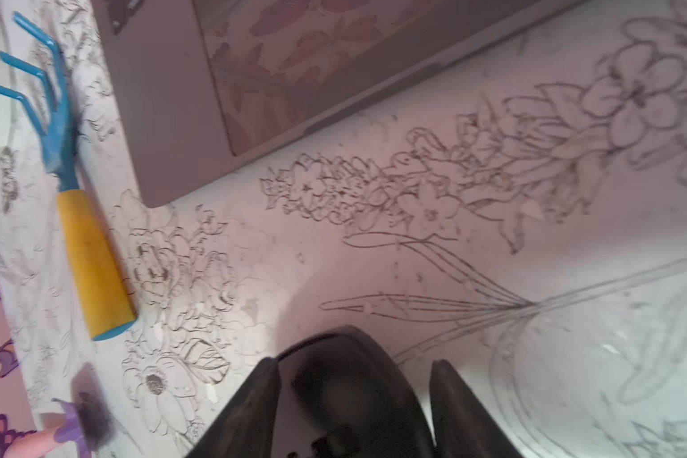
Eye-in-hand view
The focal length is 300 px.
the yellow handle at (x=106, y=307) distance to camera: 8.0 in
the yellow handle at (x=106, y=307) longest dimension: 4.1 in
